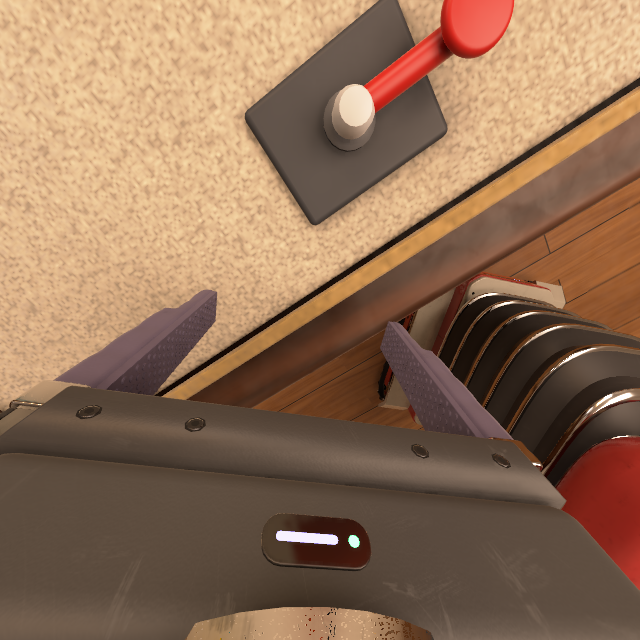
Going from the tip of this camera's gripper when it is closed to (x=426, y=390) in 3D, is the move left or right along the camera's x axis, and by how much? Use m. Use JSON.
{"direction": "right", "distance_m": 0.067}

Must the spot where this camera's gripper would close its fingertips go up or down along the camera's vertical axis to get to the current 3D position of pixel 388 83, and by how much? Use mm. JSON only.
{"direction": "up", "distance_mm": 141}

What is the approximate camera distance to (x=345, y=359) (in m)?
1.165

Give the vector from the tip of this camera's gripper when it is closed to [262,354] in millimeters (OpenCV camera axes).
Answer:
(-45, 34, 67)

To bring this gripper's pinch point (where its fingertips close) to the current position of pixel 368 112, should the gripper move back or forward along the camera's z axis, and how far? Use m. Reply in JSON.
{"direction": "back", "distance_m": 0.044}

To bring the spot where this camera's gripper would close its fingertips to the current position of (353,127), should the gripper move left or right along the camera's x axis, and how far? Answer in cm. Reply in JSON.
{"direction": "right", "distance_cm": 3.3}

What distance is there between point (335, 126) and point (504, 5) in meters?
0.101

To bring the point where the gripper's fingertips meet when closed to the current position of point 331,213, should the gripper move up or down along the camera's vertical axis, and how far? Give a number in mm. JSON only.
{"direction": "up", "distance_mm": 84}

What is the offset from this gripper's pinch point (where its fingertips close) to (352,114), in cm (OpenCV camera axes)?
(3.2, -12.4, -4.5)

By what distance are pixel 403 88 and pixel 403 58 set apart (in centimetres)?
1.4

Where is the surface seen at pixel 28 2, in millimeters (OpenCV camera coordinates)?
(-178, -194, 167)

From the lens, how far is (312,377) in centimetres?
119.1

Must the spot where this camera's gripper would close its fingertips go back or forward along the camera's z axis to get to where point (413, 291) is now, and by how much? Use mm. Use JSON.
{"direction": "forward", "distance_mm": 49}

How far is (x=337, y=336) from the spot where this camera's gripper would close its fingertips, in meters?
0.072

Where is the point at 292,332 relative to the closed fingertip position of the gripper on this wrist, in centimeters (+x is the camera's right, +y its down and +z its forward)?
(-1.4, 1.1, 6.0)

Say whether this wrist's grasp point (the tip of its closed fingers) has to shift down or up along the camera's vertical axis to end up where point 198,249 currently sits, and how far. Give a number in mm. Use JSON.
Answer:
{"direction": "up", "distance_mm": 59}

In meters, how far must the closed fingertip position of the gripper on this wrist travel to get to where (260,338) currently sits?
0.055

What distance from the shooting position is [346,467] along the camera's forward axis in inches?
2.51

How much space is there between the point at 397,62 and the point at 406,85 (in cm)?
1.3

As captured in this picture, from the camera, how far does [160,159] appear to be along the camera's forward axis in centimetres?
20.0
